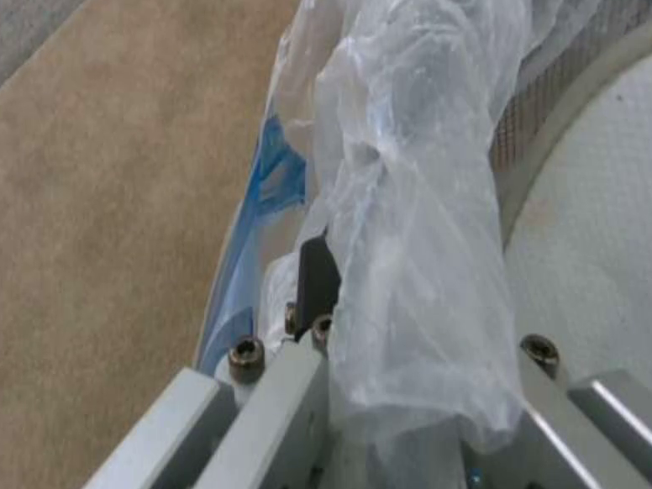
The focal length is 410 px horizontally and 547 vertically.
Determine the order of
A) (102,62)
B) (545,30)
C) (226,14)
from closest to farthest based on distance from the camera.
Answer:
(545,30) < (102,62) < (226,14)

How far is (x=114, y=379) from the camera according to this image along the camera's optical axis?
0.459m

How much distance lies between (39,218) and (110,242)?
10.1cm

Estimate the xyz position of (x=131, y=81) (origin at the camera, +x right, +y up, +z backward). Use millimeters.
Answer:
(-320, 202, -673)

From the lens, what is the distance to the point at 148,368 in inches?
18.44

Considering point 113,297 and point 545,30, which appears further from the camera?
point 113,297

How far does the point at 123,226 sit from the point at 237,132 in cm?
20.0

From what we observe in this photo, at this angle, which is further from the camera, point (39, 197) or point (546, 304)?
point (39, 197)

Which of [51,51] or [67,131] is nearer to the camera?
[67,131]

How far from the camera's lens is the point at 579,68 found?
154 millimetres

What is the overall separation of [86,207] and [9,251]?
0.096 m

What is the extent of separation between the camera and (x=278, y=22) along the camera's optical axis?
0.782m

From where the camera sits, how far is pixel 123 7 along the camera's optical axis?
2.506ft

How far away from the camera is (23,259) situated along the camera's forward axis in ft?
1.681

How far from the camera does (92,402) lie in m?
0.446

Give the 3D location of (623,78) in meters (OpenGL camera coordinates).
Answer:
(0.105, 0.044, -0.143)

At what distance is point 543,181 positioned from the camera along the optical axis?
0.161 metres

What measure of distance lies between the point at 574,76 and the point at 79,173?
615mm

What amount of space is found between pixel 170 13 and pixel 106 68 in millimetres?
156

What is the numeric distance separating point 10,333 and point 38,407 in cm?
8.2

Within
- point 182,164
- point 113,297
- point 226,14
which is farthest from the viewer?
point 226,14

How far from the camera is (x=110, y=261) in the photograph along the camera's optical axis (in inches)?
20.58

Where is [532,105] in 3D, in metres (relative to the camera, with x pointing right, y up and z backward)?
(0.082, 0.042, -0.162)
